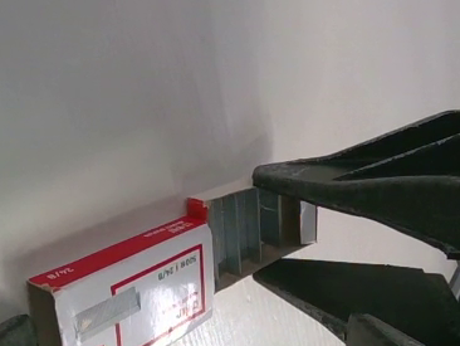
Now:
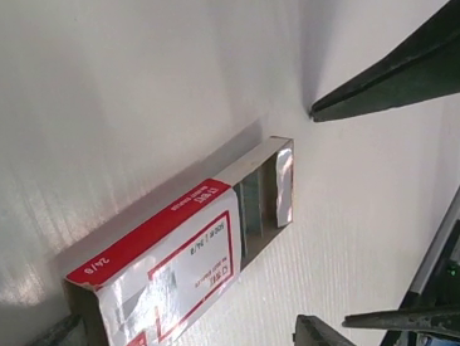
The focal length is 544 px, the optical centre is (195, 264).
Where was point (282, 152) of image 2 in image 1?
moved
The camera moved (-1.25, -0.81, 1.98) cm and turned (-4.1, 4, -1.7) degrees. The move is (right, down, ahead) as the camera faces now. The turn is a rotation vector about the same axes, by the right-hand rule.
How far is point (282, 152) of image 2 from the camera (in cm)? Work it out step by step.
Match in image 1: it moved, so can't triangulate
Depth ≈ 20.9 cm
